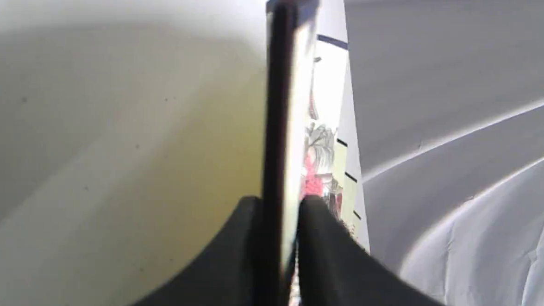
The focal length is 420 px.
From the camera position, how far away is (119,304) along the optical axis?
0.431 ft

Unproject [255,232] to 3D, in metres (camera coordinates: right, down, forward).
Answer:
(-0.004, 0.018, 0.097)

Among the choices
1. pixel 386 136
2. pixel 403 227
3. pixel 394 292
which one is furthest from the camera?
pixel 403 227

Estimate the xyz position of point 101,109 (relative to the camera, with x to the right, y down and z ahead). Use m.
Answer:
(-0.048, -0.012, 0.116)

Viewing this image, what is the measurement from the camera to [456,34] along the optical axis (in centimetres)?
106.4

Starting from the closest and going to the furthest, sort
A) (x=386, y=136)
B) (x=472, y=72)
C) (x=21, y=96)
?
(x=21, y=96) → (x=472, y=72) → (x=386, y=136)

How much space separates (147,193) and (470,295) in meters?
1.852

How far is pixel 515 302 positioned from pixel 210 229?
1.869 metres

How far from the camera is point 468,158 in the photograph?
127.2 centimetres

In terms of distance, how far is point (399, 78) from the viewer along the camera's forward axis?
117.0 cm

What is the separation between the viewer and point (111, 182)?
4.83 inches

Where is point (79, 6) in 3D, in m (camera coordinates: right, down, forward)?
(-0.050, -0.038, 0.108)

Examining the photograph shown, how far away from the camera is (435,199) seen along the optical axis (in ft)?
4.629

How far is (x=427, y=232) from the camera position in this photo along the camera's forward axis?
152.4cm

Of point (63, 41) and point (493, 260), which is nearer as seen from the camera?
point (63, 41)

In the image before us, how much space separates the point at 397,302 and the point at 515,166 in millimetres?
1398

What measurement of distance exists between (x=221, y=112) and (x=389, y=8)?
3.337 ft

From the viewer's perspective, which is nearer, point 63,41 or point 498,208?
point 63,41

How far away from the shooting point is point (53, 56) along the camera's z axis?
0.103m

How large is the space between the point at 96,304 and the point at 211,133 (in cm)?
7.5

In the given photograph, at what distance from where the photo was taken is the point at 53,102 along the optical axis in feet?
0.341

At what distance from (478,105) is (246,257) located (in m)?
1.218

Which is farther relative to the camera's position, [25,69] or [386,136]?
[386,136]
